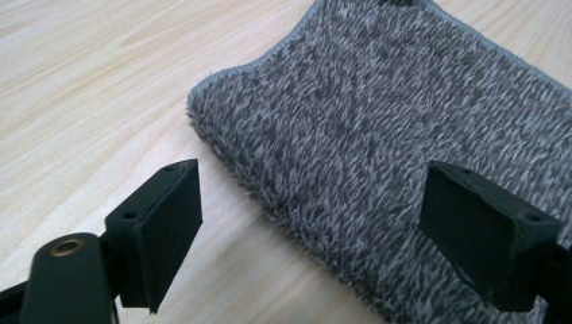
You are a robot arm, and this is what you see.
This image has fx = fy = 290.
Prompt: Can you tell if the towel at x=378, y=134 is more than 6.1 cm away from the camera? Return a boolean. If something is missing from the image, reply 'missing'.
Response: True

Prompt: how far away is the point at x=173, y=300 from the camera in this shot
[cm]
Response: Approximately 11.1 cm

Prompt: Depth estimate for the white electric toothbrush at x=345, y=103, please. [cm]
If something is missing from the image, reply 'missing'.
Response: missing

